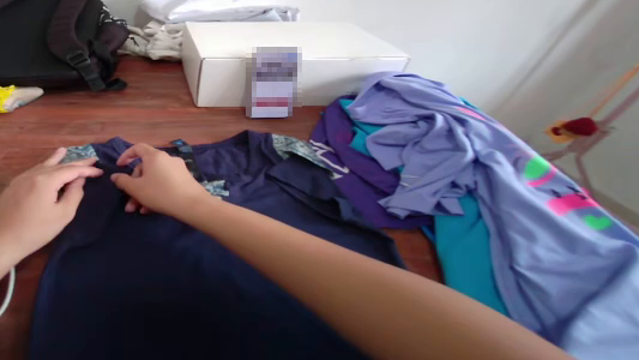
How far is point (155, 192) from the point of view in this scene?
359 millimetres

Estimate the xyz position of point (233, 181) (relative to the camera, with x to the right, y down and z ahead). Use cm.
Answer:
(-9.9, 0.9, 47.8)

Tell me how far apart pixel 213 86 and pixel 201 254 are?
34.1 centimetres

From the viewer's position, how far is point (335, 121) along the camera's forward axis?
2.046ft

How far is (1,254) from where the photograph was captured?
0.274 meters

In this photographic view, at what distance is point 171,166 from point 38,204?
0.141 metres

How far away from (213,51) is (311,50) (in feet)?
0.543

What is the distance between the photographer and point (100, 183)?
40.4cm

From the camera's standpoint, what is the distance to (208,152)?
522 mm

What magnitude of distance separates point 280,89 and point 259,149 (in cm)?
13.4

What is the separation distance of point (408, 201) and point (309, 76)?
0.253 meters

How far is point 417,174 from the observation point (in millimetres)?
544

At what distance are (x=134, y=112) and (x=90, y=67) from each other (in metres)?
0.125

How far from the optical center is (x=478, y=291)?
0.465 m

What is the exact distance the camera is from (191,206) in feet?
1.155

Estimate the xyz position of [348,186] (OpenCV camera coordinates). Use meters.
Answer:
(0.033, 0.008, 0.543)

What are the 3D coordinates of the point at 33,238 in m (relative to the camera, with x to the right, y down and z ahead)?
(-0.242, 0.081, 0.297)

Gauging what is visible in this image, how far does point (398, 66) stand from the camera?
670 millimetres
